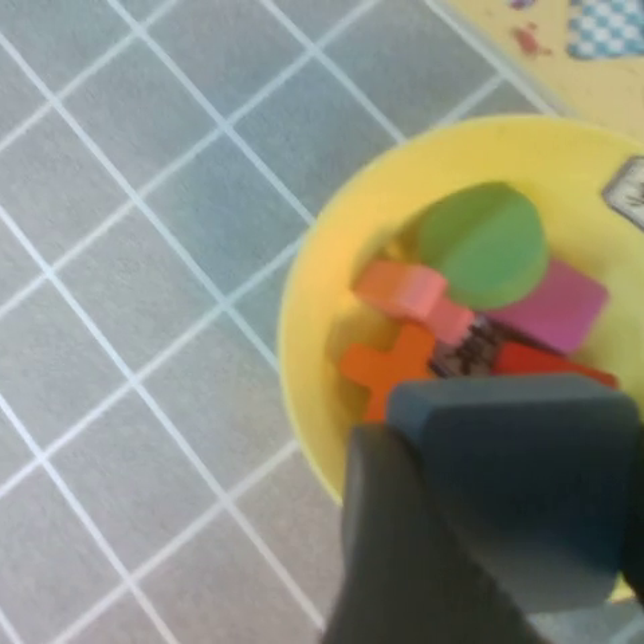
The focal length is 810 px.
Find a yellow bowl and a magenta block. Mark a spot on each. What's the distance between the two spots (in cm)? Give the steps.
Yellow bowl: pixel (302, 322), depth: about 22.7 cm
Magenta block: pixel (557, 307), depth: about 23.0 cm
Gap across the image: about 7.2 cm
Depth gap = 23.0 - 22.7 = 0.3 cm
Distance = sqrt(gap across the image^2 + depth gap^2) = sqrt(7.2^2 + 0.3^2) = 7.2 cm
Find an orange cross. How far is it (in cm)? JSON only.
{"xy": [381, 369], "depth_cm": 23.5}
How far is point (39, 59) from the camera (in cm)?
29.5
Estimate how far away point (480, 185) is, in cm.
23.4
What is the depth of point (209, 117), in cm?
27.8
